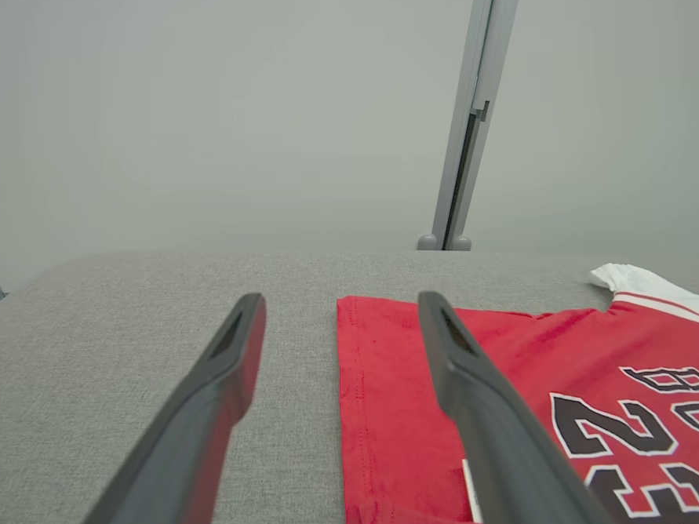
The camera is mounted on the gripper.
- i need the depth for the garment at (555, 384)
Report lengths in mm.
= 271
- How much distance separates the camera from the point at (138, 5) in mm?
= 607
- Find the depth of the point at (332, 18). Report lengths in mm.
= 627
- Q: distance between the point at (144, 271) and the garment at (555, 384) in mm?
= 412
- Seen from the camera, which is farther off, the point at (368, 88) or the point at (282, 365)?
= point at (368, 88)
